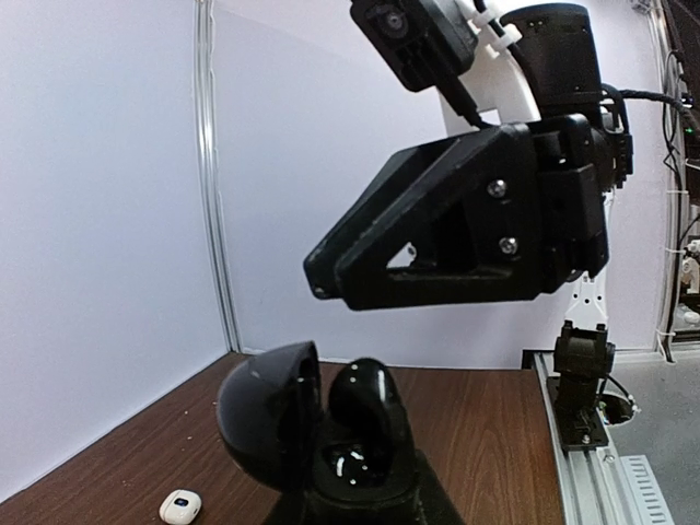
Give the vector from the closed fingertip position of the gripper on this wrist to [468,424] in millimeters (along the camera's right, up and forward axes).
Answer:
(162, -175, 412)

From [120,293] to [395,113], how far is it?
25.26 inches

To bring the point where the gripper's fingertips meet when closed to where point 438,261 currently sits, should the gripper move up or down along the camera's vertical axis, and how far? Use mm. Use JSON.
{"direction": "up", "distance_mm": 57}

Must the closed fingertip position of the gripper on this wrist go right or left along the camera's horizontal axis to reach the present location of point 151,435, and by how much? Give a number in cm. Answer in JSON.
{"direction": "left", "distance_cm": 35.3}

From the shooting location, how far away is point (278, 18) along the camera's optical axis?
709mm

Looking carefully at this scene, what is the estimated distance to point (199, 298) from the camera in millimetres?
823

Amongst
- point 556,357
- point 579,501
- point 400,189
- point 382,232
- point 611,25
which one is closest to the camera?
point 382,232

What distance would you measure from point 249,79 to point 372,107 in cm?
32.2

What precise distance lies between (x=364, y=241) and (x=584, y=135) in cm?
8.9

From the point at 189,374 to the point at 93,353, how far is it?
0.267 m

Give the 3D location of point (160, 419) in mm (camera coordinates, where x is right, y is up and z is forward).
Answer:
(-362, -265, 565)

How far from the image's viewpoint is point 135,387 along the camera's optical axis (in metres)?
0.614

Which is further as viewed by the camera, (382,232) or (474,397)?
(474,397)

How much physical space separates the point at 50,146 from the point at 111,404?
476 millimetres

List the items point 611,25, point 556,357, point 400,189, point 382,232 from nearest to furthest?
point 382,232, point 400,189, point 556,357, point 611,25

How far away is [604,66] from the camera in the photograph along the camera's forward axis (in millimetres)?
515

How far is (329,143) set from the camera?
0.737 meters

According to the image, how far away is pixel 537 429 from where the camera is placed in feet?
1.523

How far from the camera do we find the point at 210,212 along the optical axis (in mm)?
852

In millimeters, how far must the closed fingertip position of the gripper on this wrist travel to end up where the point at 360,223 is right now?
80

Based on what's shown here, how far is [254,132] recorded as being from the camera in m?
0.790

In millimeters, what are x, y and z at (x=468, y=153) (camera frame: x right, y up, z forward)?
(36, 39, 113)

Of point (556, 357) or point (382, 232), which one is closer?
point (382, 232)

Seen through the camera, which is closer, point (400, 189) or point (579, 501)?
point (400, 189)

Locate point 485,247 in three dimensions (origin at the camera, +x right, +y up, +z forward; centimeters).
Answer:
(4.5, 0.9, 12.6)

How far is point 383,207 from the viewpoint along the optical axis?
5.35 inches

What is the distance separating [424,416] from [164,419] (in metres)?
0.459
